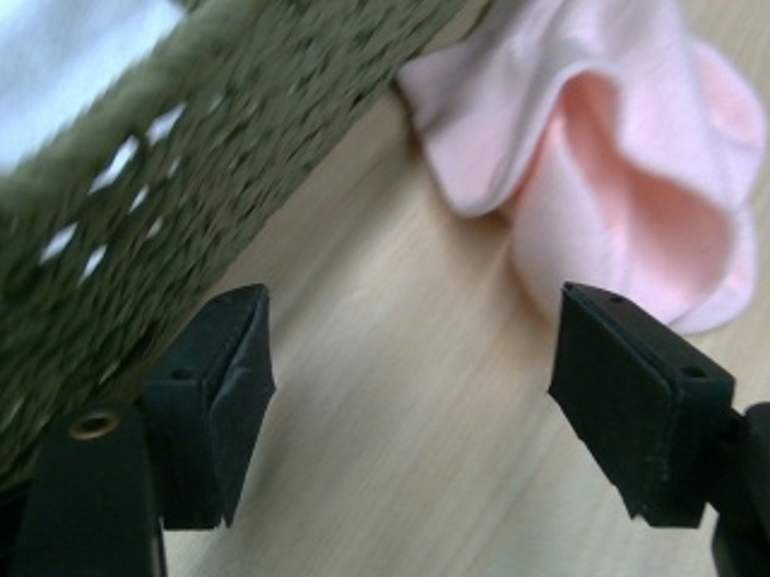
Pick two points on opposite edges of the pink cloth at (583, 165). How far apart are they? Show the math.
Real size: about 10.1 cm
Edges: (434, 165), (759, 165)
Size in pixels = 759 - 434 = 325 px
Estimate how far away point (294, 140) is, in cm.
12.8
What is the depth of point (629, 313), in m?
0.09
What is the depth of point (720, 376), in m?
0.07
